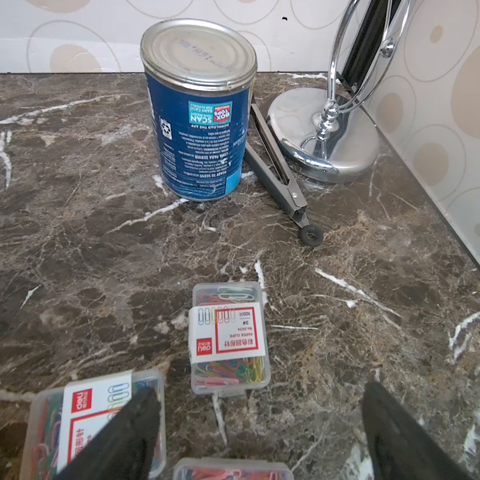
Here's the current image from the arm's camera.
Q: Estimate the distance between the camera and the chrome hook stand.
A) 538mm
B) 331mm
A: B
Q: What would you say the width of the blue-labelled tin can is?
A) 75mm
B) 149mm
A: A
Q: So how far away from us is the blue-labelled tin can in this picture?
A) 200mm
B) 82mm
C) 128mm
A: A
